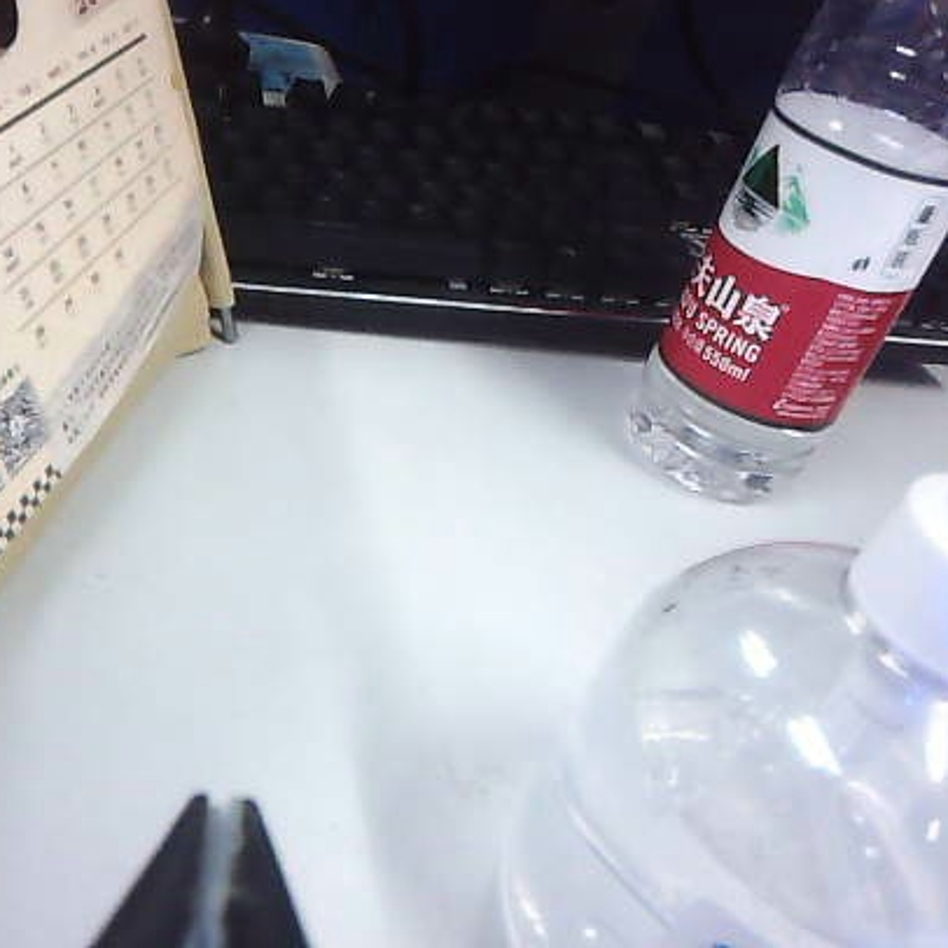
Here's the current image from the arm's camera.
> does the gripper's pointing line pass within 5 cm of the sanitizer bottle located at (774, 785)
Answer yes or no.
No.
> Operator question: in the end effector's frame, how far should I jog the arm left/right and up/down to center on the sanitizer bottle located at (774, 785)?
Right: 81 mm; down: 61 mm.
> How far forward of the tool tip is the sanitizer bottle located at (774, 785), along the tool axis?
About 56 mm.
